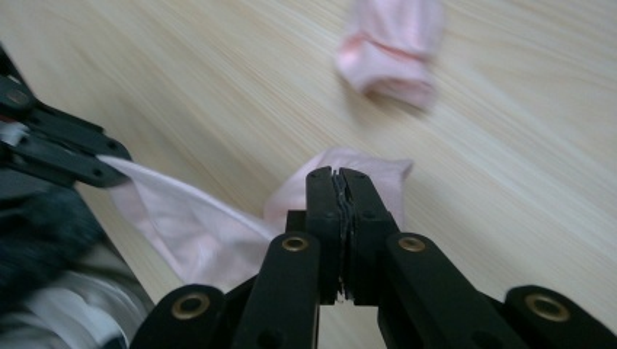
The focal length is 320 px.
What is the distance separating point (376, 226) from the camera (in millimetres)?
76

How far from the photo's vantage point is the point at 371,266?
0.08 m

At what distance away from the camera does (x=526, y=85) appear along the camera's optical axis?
18.0 centimetres

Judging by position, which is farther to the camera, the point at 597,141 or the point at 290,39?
the point at 290,39

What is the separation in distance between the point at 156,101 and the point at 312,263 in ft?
0.74

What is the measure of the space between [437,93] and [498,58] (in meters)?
0.04

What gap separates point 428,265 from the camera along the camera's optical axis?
0.209 feet

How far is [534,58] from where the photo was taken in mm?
183

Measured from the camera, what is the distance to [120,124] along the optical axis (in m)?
0.24

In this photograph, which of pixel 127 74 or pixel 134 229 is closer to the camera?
pixel 134 229

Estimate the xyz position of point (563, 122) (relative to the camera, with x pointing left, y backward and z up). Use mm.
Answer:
(-138, -169, 28)

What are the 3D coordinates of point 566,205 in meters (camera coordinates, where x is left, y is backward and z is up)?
(-0.129, -0.157, -0.016)

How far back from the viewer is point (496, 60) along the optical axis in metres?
0.19

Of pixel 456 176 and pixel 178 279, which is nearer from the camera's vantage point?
pixel 456 176

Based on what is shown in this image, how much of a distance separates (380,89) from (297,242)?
0.15 meters

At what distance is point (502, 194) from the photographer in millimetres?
165

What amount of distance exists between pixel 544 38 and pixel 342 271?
0.646 feet
